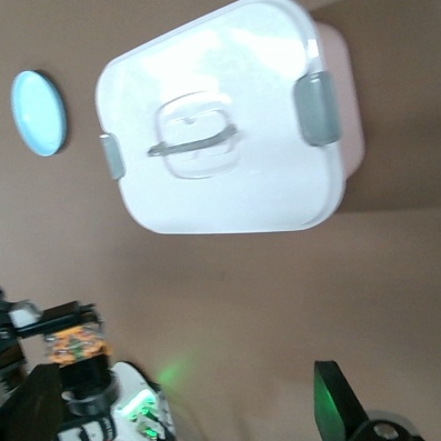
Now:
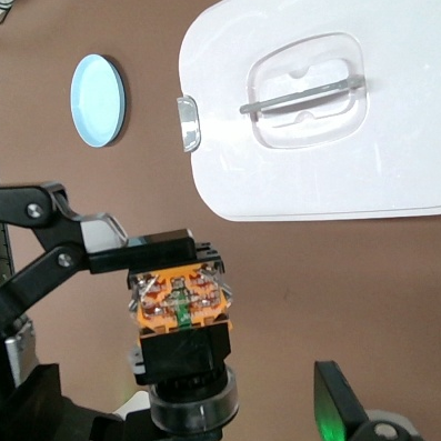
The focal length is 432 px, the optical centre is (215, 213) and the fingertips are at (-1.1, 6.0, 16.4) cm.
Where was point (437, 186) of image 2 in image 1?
[295, 211]
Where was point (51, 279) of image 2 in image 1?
out of view
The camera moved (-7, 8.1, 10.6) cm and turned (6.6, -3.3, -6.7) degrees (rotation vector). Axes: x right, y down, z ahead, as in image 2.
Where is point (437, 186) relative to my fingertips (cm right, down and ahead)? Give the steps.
Same point in image 1: (295, 211)
Lens distortion: small
Corrected for the turn = (295, 211) rotated by (-6.6, 3.3, 6.7) degrees = (318, 272)
Shift in x = 318 - 437 = -119 px
Pixels from centre = 318 - 215 = 103 px
Depth = (focal length * move right - pixels from centre * move ahead) / shift = (432 * (-7) - 103 * 10.6) / (-119) = (-3024 - 1091.8) / (-119) = -4115.8 / (-119) = 34.6 cm
Right of the camera ~ 17.9 cm
Down from the camera ~ -2.3 cm
From the fingertips = (right, down, depth) - fingertips = (17.9, -2.3, 34.6) - (-1.1, 6.0, 16.4) = (19.0, -8.3, 18.2) cm
Between the fingers? no
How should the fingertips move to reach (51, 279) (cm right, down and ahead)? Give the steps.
Same point in image 1: out of view, so can't triangulate
Depth by eye ~ 14.6 cm
Right of the camera = (x - centre x) * depth / focal length = (51 - 215) * 14.6 / 432 = -5.5 cm
Down from the camera = (y - centre y) * depth / focal length = (279 - 213) * 14.6 / 432 = 2.2 cm
From the fingertips = (right, down, depth) - fingertips = (-5.5, 2.2, 14.6) - (-1.1, 6.0, 16.4) = (-4.4, -3.8, -1.8) cm
Between the fingers? no
